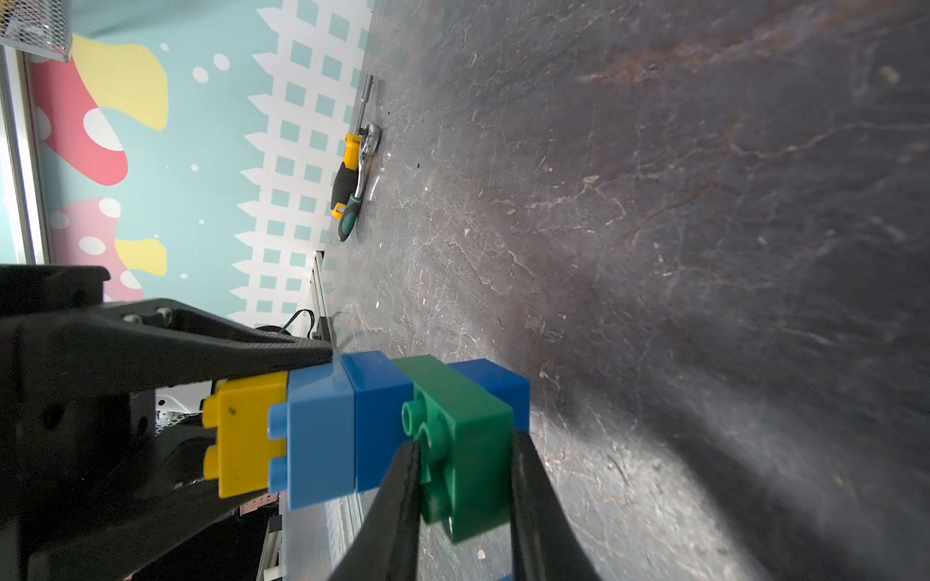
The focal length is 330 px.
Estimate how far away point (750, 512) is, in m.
0.082
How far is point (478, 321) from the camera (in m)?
0.188
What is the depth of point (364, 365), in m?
0.125
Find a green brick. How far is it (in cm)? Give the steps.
Pixel: (473, 428)
Edges: (421, 452), (511, 438)
Size in pixels = sqrt((511 - 421)^2 + (452 - 438)^2) = 91 px
Physical size ≈ 2.4 cm
Depth = focal length * physical size / size in pixels = 330 * 2.4 / 91 = 8.7 cm
